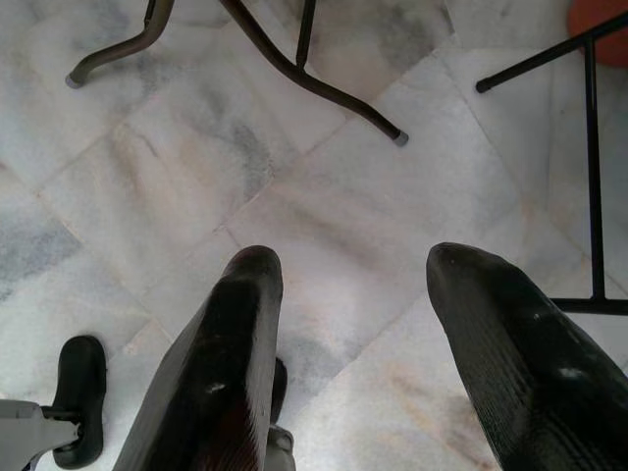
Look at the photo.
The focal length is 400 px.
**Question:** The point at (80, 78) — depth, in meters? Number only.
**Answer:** 0.695

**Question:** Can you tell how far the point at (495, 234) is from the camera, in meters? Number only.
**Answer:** 0.697

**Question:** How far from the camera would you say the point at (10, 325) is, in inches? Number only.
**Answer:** 25.4

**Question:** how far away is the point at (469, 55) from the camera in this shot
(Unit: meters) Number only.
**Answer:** 0.759

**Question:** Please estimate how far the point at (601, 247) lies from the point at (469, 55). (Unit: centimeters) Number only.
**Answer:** 43.4

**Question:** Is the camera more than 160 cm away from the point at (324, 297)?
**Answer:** no

